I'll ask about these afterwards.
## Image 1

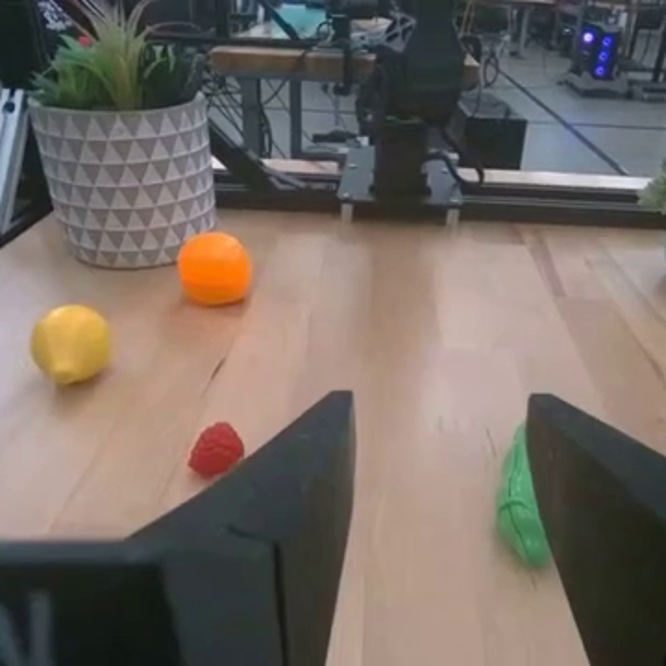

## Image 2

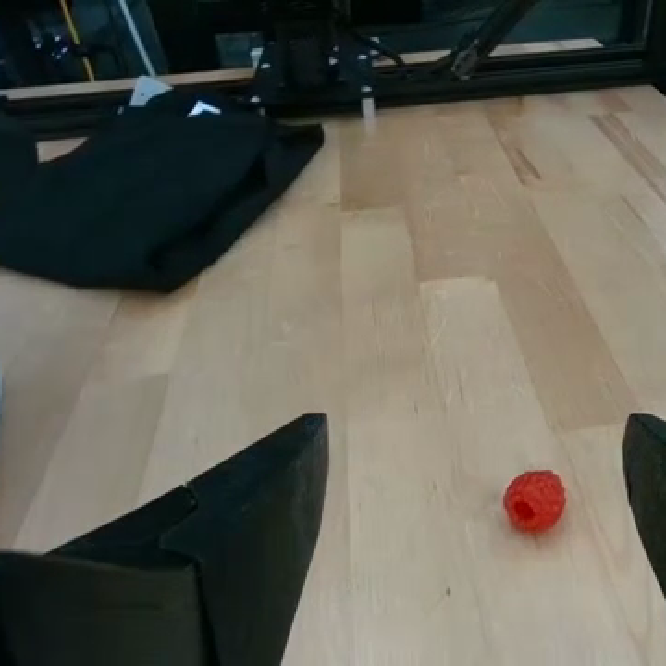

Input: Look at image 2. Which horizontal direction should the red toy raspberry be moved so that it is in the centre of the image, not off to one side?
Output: Left.
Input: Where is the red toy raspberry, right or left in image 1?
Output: Left.
